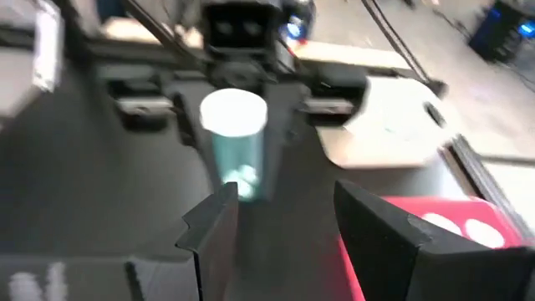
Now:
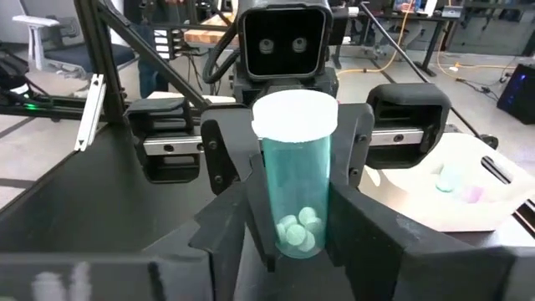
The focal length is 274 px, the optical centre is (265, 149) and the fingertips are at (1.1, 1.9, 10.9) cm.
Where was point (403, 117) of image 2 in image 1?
[339, 87]
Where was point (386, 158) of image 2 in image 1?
[325, 119]
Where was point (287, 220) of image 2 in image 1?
[231, 173]
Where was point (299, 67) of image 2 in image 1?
[254, 43]
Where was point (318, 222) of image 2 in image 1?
[257, 179]
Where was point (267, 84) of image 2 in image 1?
[225, 58]
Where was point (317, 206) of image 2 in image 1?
[254, 168]
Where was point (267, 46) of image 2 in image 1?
[226, 27]
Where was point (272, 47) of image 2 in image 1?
[230, 29]
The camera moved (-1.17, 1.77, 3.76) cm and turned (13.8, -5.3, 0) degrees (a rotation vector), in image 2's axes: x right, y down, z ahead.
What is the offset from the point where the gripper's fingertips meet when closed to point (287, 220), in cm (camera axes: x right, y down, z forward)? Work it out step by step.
Match in image 1: (231, 173)
Lens distortion: small
Corrected for the turn = (231, 173) rotated by (-13.8, 5.3, 0) degrees = (256, 242)
Shift in x = 256 - 287 = -31 px
Pixels from centre = 256 - 265 = -9 px
Depth = (focal length × move right - pixels from centre × move ahead) / shift = (274 × (-1.17) - (-9) × 3.76) / (-31) = (-320.58 - (-33.84)) / (-31) = -286.74 / (-31) = 9.2 cm
Right of the camera = (x - centre x) × depth / focal length = (287 - 265) × 9.2 / 274 = 0.7 cm
Down from the camera = (y - centre y) × depth / focal length = (220 - 149) × 9.2 / 274 = 2.4 cm
From the fingertips = (right, down, depth) - fingertips = (0.7, 2.4, 9.2) - (1.1, 1.9, 10.9) = (-0.4, 0.5, -1.7) cm
Between the fingers? yes
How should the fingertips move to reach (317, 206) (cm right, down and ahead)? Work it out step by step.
Match in image 1: (254, 168)
Lens distortion: small
Corrected for the turn = (254, 168) rotated by (-13.8, 5.3, 0) degrees = (280, 237)
Shift in x = 280 - 317 = -37 px
Pixels from centre = 280 - 265 = 15 px
Depth = (focal length × move right - pixels from centre × move ahead) / shift = (274 × (-1.17) - 15 × 3.76) / (-37) = (-320.58 - 56.4) / (-37) = -376.98 / (-37) = 10.2 cm
Right of the camera = (x - centre x) × depth / focal length = (317 - 265) × 10.2 / 274 = 1.9 cm
Down from the camera = (y - centre y) × depth / focal length = (206 - 149) × 10.2 / 274 = 2.1 cm
From the fingertips = (right, down, depth) - fingertips = (1.9, 2.1, 10.2) - (1.1, 1.9, 10.9) = (0.8, 0.2, -0.7) cm
Between the fingers? yes
